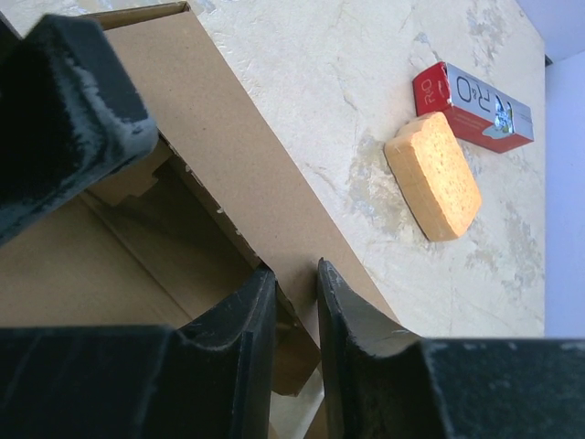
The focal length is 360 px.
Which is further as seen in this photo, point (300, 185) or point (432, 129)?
point (432, 129)

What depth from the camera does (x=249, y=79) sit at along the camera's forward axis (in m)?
0.26

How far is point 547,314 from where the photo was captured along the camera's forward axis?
0.51 meters

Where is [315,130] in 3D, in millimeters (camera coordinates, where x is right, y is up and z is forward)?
(13, 76, 288)

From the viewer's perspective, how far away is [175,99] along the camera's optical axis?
122 mm

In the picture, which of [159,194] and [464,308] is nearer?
[159,194]

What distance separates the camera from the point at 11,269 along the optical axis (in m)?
0.17

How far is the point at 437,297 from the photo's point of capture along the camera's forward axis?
1.167 ft

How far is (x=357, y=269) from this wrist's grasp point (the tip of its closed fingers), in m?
0.03

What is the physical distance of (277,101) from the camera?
269 millimetres

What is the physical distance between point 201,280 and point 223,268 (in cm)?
1.5

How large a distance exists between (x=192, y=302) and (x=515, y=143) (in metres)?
0.43

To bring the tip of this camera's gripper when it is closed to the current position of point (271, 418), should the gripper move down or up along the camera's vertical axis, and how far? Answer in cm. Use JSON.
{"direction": "down", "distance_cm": 11.0}

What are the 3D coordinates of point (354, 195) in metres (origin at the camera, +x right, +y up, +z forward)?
(0.046, 0.025, 0.305)

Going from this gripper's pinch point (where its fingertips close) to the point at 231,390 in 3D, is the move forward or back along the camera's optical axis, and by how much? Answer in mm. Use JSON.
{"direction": "back", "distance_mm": 88}

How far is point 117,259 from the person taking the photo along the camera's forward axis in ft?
0.63

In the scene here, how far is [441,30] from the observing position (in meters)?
0.43

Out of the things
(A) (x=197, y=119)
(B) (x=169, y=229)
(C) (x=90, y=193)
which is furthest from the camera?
(B) (x=169, y=229)

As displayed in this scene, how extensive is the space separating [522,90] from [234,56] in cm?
49.8

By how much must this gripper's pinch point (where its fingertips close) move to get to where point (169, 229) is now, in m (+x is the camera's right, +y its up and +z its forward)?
(-0.074, 0.016, 0.057)

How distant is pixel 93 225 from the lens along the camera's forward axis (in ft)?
0.61

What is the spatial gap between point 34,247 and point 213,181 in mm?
112

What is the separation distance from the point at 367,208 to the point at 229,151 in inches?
7.86

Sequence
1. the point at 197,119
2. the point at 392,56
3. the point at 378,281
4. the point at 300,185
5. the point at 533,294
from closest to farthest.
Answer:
the point at 197,119, the point at 300,185, the point at 378,281, the point at 392,56, the point at 533,294

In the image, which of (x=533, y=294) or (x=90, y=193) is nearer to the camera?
(x=90, y=193)

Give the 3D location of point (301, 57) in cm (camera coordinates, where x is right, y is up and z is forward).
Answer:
(0.1, 13.5, 28.9)

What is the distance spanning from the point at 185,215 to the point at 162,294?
0.05 m
